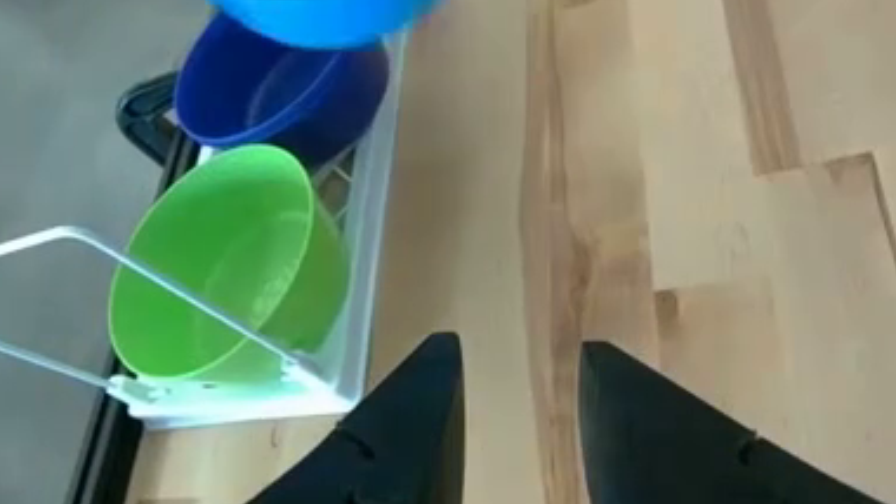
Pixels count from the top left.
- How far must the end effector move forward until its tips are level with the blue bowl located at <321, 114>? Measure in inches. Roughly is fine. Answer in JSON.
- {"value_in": 11}
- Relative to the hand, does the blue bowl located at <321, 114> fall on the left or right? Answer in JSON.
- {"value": "left"}
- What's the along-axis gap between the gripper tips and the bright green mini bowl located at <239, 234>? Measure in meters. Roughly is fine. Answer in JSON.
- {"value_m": 0.28}
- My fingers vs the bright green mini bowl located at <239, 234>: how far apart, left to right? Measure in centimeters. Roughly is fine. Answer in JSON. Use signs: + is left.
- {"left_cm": 13}
